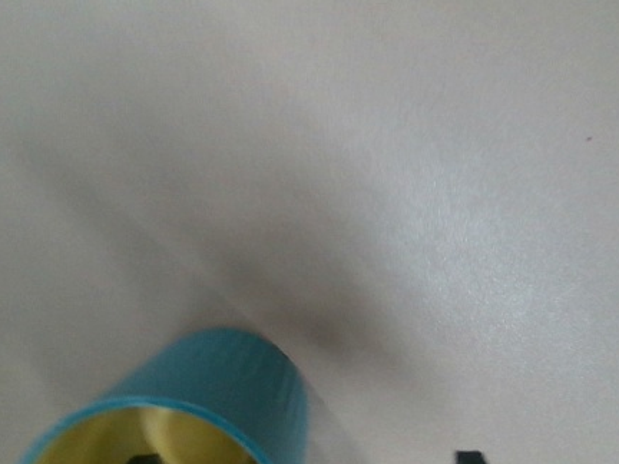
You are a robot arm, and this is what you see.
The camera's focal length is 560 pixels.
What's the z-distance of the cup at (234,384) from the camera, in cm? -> Roughly 18 centimetres from the viewpoint.
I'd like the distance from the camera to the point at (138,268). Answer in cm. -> 24 centimetres.
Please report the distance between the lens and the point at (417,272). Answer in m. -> Its depth is about 0.23 metres.
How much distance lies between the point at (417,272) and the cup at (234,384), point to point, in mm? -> Looks like 94 millimetres.
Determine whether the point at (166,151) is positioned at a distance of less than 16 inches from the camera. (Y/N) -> Y.
